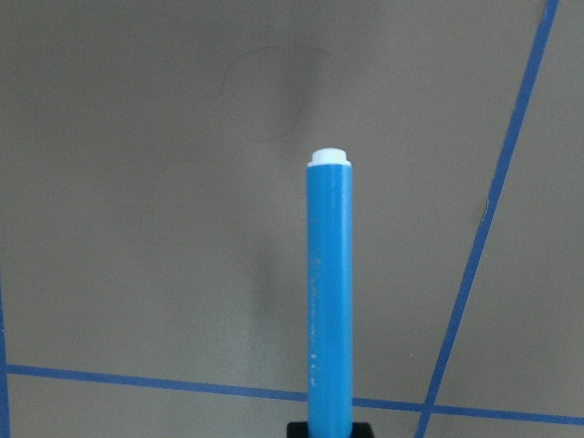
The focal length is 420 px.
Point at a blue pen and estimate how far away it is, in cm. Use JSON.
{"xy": [329, 172], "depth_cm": 13.9}
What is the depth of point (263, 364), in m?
0.394
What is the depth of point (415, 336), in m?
0.393
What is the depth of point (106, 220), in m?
0.344
